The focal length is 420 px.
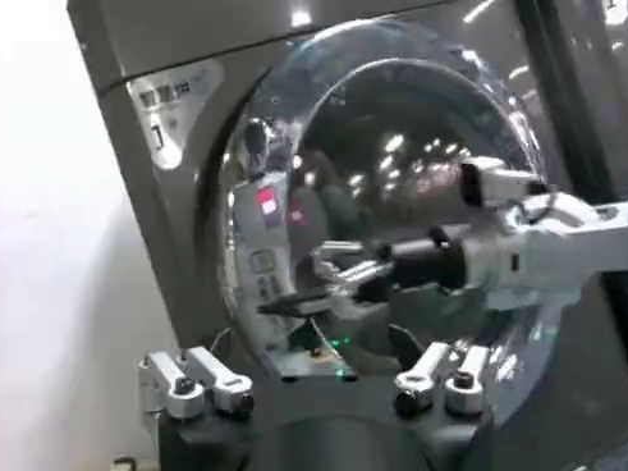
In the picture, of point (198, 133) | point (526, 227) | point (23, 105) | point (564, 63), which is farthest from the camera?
point (23, 105)

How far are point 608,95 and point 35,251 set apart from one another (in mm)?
1376

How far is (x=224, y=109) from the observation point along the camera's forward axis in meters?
0.532

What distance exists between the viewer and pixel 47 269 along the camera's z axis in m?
1.153

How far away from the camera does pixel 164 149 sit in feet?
1.693

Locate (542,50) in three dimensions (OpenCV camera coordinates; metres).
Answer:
(0.388, -0.314, 0.735)

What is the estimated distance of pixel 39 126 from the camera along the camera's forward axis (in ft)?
3.835

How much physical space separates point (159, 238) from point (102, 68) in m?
0.226

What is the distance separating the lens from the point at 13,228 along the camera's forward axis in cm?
113.4

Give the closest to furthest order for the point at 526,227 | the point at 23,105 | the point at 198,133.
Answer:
the point at 526,227, the point at 198,133, the point at 23,105

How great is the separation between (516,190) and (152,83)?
0.427 m

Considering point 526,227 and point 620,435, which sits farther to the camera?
point 620,435

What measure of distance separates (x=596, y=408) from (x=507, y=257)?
474 millimetres

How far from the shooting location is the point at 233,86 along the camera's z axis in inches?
21.07

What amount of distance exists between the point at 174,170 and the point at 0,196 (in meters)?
0.932

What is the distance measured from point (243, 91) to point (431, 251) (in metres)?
0.316

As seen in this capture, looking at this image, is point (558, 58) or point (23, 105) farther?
point (23, 105)

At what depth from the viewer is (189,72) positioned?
523mm

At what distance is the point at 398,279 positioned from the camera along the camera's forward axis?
0.383 meters

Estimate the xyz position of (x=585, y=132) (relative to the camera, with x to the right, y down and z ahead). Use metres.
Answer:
(0.454, -0.173, 0.729)

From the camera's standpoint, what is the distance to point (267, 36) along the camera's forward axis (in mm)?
554

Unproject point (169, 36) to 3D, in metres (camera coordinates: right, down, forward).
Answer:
(-0.183, -0.251, 0.521)

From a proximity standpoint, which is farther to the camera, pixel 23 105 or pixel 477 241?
pixel 23 105
